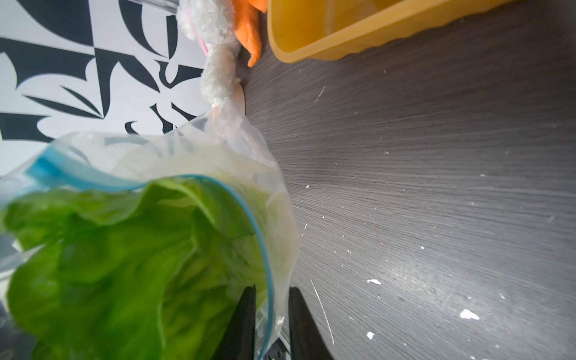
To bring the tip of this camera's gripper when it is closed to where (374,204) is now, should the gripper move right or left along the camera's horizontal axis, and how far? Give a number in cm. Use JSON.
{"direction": "right", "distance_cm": 9.9}

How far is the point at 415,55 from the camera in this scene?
0.537 ft

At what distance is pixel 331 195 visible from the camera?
0.837ft

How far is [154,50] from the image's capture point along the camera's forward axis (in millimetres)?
567

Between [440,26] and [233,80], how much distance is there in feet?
1.06

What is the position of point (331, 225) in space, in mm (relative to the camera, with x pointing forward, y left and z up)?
(260, -70, -52)

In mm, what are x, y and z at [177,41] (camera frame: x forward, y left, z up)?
(595, 293, 387)

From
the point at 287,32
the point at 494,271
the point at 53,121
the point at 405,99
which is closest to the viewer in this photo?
the point at 494,271

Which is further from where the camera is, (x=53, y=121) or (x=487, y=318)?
(x=53, y=121)

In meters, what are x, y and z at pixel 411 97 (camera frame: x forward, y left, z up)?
(0.169, -0.113, 0.066)

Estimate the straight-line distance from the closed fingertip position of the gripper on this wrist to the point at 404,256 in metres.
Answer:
0.15

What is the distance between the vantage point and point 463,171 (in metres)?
0.15

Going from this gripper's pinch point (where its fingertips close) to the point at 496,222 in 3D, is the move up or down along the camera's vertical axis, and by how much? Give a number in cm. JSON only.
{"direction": "up", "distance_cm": 2.6}

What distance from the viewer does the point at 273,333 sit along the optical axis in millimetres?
120

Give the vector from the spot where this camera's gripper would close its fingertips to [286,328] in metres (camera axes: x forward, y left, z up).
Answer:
(0.280, -0.018, -0.204)

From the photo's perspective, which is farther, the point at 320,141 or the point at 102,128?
the point at 102,128

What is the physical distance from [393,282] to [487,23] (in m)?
0.20

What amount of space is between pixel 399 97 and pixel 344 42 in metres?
0.07

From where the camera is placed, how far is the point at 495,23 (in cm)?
12.7

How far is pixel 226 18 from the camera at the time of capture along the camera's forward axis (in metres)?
0.30

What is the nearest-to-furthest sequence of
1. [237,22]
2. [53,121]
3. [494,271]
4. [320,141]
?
[494,271], [320,141], [237,22], [53,121]

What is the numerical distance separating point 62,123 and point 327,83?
24.52 inches

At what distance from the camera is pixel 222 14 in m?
0.29

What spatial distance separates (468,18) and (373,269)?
0.681ft

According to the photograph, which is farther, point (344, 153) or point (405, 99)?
point (344, 153)

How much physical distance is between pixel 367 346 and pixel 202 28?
0.45 metres

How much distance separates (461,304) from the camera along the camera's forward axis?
0.506 feet
